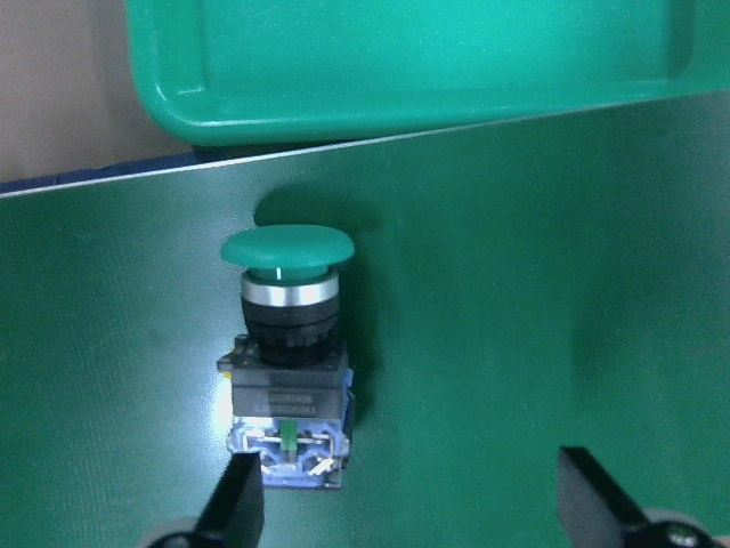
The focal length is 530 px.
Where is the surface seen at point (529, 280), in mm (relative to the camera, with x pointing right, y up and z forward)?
(53, -2, 173)

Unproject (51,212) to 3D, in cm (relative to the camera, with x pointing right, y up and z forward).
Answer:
(-10.5, 2.0, 17.6)

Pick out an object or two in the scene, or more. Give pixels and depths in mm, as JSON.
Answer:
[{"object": "shallow green plastic tray", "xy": [342, 110], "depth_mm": 212}, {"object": "long dark-green conveyor belt", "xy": [513, 298], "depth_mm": 174}]

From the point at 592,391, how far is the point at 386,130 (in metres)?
0.12

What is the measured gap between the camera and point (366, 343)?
7.02 inches

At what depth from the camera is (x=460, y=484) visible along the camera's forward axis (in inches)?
7.26

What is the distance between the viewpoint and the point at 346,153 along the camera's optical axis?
16.9 centimetres

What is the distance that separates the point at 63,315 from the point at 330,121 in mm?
119

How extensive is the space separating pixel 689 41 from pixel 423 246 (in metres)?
0.15

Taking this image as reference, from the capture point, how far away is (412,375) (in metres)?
0.18

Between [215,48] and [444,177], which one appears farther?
[215,48]

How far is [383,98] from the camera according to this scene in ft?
0.73

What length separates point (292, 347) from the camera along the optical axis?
0.517 ft

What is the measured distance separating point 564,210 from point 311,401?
0.10m

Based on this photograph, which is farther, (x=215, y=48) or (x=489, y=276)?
(x=215, y=48)

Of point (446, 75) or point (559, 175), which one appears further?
point (446, 75)

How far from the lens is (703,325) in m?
0.17

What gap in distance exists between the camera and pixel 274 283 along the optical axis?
154 mm
